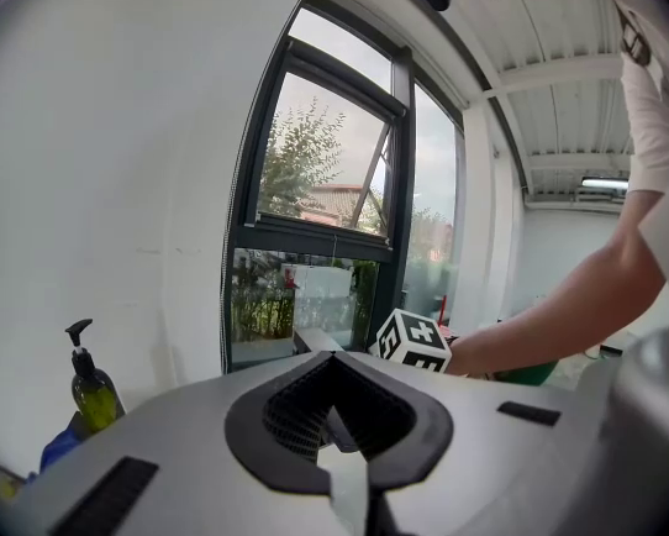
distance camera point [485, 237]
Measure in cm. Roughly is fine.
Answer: 117 cm
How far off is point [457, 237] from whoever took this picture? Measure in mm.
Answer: 1620 mm
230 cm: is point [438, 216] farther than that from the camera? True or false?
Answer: false
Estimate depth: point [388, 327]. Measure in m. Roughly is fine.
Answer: 0.23 m
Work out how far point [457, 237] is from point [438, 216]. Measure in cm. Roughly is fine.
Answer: 41 cm
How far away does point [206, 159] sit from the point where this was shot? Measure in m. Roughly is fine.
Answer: 0.26 m
